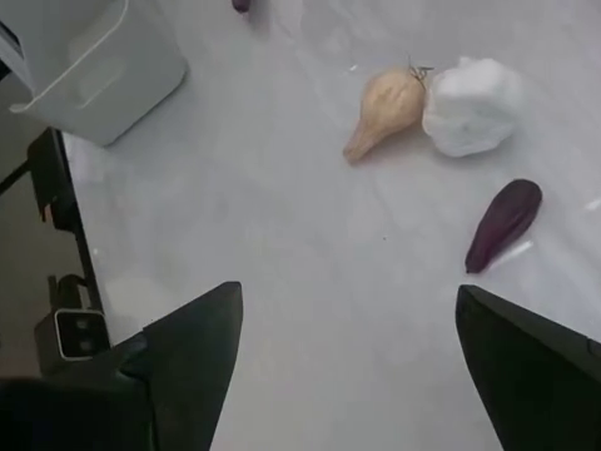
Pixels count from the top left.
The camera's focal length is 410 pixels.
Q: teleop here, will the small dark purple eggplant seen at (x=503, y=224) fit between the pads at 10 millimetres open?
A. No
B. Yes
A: A. No
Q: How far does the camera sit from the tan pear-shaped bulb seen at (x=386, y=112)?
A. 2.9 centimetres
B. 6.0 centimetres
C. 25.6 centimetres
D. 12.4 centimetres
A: C. 25.6 centimetres
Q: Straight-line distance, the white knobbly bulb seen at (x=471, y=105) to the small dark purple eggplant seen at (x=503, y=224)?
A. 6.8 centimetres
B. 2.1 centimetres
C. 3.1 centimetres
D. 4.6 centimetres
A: A. 6.8 centimetres
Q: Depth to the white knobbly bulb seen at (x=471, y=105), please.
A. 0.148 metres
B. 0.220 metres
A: B. 0.220 metres
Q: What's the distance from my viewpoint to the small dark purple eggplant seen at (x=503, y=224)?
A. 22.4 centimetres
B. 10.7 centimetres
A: A. 22.4 centimetres
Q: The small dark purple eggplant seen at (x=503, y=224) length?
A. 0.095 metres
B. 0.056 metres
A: B. 0.056 metres
